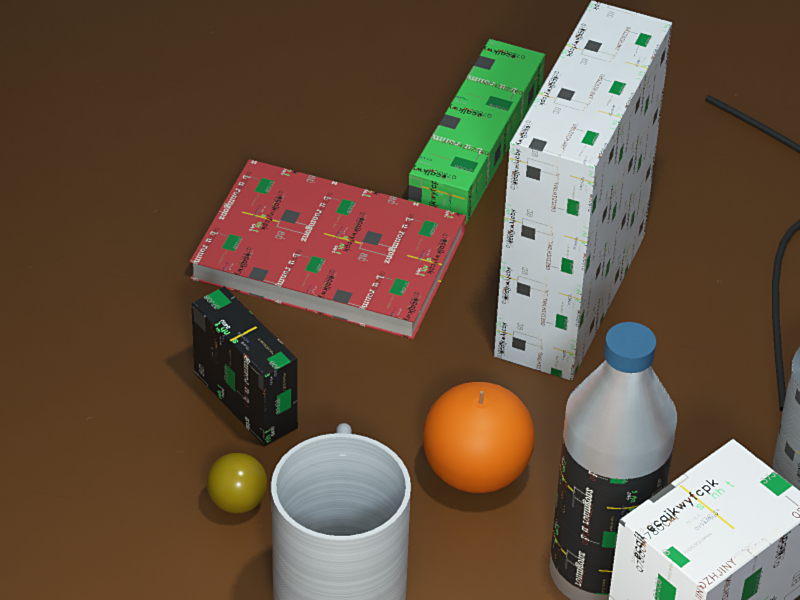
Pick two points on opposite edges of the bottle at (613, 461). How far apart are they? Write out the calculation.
Physical size ≈ 6.7 cm
Opposite edges: (561, 456), (669, 468)
Size in the image = sqrt((669 - 561)^2 + (468 - 456)^2) = 109 px
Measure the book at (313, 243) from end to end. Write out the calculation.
Physical size ≈ 17.3 cm
Opposite edges: (215, 217), (442, 278)
Size in the image = sqrt((442 - 215)^2 + (278 - 217)^2) = 235 px
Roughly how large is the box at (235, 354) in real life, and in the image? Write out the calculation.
Physical size ≈ 10.4 cm
Opposite edges: (192, 309), (297, 419)
Size in the image = sqrt((297 - 192)^2 + (419 - 309)^2) = 152 px
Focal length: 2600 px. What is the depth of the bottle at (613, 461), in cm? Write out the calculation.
Distance = focal length * physical size / size in the image = 2600 * 6.7 / 109 = 159.8 cm
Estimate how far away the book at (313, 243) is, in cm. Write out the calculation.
Distance = focal length * physical size / size in the image = 2600 * 17.3 / 235 = 191.4 cm
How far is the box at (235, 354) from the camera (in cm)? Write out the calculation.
Distance = focal length * physical size / size in the image = 2600 * 10.4 / 152 = 177.9 cm
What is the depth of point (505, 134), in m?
1.968
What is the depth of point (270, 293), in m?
1.868
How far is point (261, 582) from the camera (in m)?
1.692
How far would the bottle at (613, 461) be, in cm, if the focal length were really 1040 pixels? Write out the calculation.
Distance = focal length * physical size / size in the image = 1040 * 6.7 / 109 = 63.9 cm
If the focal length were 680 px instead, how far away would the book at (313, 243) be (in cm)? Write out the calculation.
Distance = focal length * physical size / size in the image = 680 * 17.3 / 235 = 50.1 cm
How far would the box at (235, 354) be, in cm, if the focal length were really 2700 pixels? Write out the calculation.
Distance = focal length * physical size / size in the image = 2700 * 10.4 / 152 = 184.7 cm
